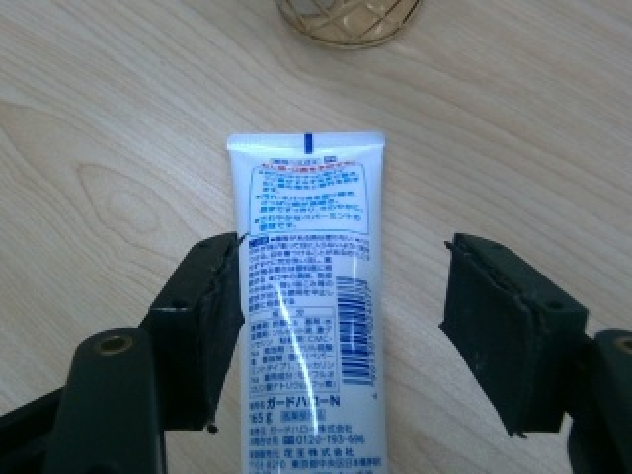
What's the z-distance of the table at (x=38, y=149) from the camera? Measure in centimeters. Answer: 17.8
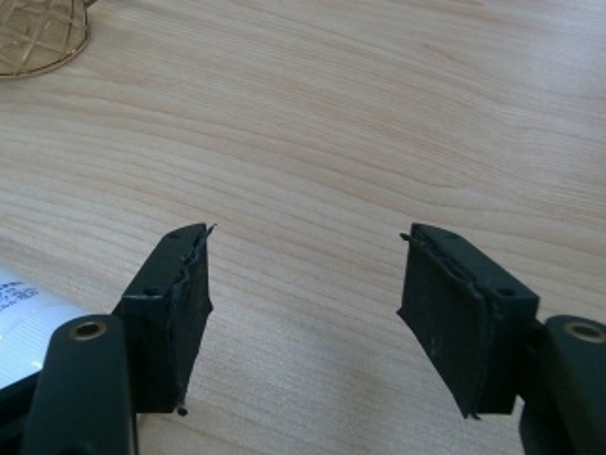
What's the z-distance of the spot at (x=303, y=275) from the camera? Measure in centimeters. Answer: 14.8
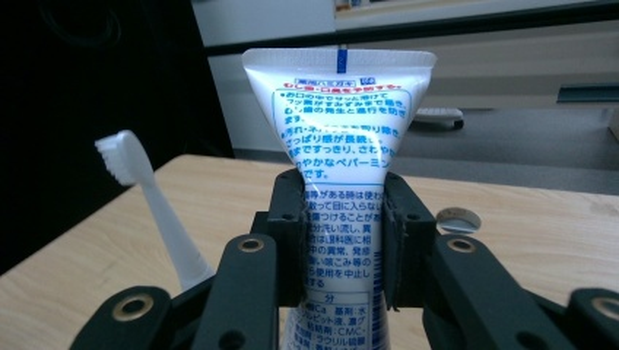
What's the z-distance of the tube at (x=343, y=181) from the camera? Measure in centimeters. Answer: 8.7
